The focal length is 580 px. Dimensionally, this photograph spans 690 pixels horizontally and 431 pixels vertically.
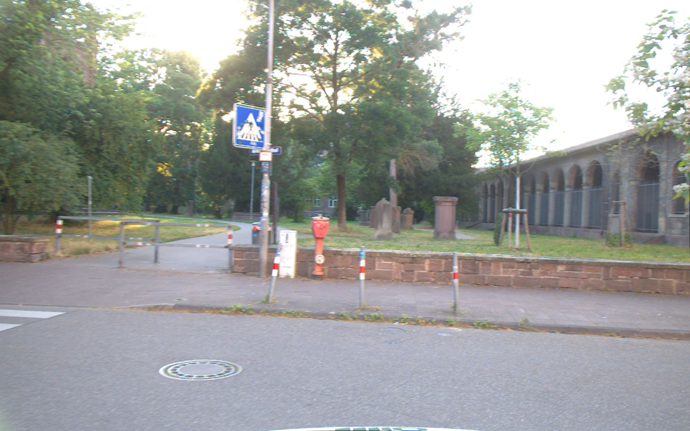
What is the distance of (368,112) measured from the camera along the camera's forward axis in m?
26.5

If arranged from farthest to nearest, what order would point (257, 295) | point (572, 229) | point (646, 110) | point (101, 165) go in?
point (572, 229) > point (101, 165) > point (646, 110) > point (257, 295)

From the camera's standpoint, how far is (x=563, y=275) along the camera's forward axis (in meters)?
11.9

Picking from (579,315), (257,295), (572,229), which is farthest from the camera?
(572,229)

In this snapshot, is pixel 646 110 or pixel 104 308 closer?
pixel 104 308

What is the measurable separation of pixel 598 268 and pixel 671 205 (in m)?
19.2

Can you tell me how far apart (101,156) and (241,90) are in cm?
687

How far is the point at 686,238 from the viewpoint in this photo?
1046 inches

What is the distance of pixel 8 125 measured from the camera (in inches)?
644

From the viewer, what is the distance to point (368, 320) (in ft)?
28.9

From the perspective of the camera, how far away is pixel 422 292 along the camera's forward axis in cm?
1098

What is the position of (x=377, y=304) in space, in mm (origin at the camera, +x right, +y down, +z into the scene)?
(449, 1466, 9684)

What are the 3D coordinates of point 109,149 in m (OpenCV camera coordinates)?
(-9.80, -2.42, 23.58)

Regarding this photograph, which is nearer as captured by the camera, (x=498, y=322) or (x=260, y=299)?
(x=498, y=322)

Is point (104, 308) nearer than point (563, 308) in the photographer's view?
Yes

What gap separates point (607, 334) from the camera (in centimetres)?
855

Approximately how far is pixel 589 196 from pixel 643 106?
94.5ft

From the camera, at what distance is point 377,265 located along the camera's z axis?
40.1 ft

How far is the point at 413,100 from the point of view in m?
34.0

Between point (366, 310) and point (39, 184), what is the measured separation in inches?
379

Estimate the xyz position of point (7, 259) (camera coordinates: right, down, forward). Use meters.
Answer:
(-7.59, 0.99, 12.83)

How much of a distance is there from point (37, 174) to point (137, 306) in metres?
6.84

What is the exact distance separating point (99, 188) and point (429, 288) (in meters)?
16.3
